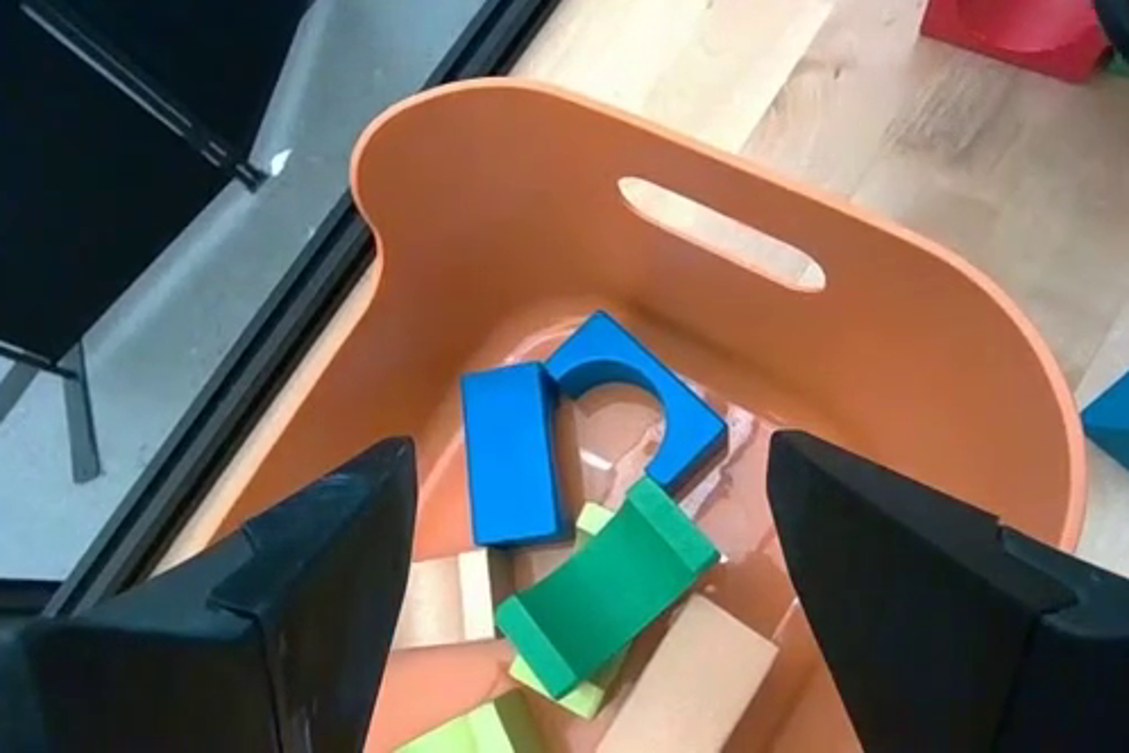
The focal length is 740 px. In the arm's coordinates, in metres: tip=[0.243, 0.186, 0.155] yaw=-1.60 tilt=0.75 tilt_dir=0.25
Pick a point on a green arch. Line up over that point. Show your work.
Green arch: at (606, 595)
Where the gripper would land: (654, 556)
Error right in the picture ≈ -0.015 m
Error up in the picture ≈ -0.010 m
Picture right, in the arm's axes = (cos(yaw), sin(yaw)) = (cos(-1.60), sin(-1.60)) = (-0.029, -1.000)
Picture up, in the arm's axes = (-sin(yaw), cos(yaw)) = (1.000, -0.029)
Move = error right × picture right + error up × picture up = -0.015 × (-0.029, -1.000) + (-0.010) × (1.000, -0.029) = (-0.010, 0.015) m
Target = tip + move = (0.243, 0.186) + (-0.010, 0.015) = (0.233, 0.201) m
Distance to move = √((-0.010)² + 0.015²) = 0.018 m
Lined up to begin with (within 0.02 m)? 0.018 < 0.02, so yes
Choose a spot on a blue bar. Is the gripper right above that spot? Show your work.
Blue bar: at (508, 454)
Where the gripper would land: (654, 556)
Error right in the picture ≈ -0.048 m
Error up in the picture ≈ 0.037 m
Picture right, in the arm's axes = (cos(yaw), sin(yaw)) = (cos(-1.60), sin(-1.60)) = (-0.029, -1.000)
Picture up, in the arm's axes = (-sin(yaw), cos(yaw)) = (1.000, -0.029)
Move = error right × picture right + error up × picture up = -0.048 × (-0.029, -1.000) + 0.037 × (1.000, -0.029) = (0.038, 0.047) m
Target = tip + move = (0.243, 0.186) + (0.038, 0.047) = (0.281, 0.233) m
Distance to move = √(0.038² + 0.047²) = 0.060 m
Lined up (within 0.02 m)? 0.060 ≥ 0.02, so no
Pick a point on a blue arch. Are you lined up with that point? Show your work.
Blue arch: at (676, 400)
Where the gripper would land: (654, 556)
Error right in the picture ≈ 0.010 m
Error up in the picture ≈ 0.050 m
Picture right, in the arm's axes = (cos(yaw), sin(yaw)) = (cos(-1.60), sin(-1.60)) = (-0.029, -1.000)
Picture up, in the arm's axes = (-sin(yaw), cos(yaw)) = (1.000, -0.029)
Move = error right × picture right + error up × picture up = 0.010 × (-0.029, -1.000) + 0.050 × (1.000, -0.029) = (0.050, -0.011) m
Target = tip + move = (0.243, 0.186) + (0.050, -0.011) = (0.293, 0.175) m
Distance to move = √(0.050² + (-0.011)²) = 0.051 m
Lined up (within 0.02 m)? 0.051 ≥ 0.02, so no
